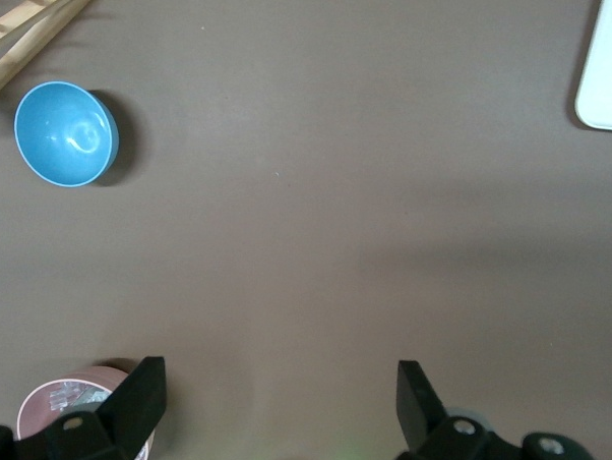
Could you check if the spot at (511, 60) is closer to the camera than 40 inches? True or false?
True.

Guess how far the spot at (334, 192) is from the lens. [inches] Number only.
21.9

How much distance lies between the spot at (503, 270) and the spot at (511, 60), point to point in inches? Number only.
11.2

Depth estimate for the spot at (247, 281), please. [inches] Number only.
23.4

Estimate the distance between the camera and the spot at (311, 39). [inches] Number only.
20.4

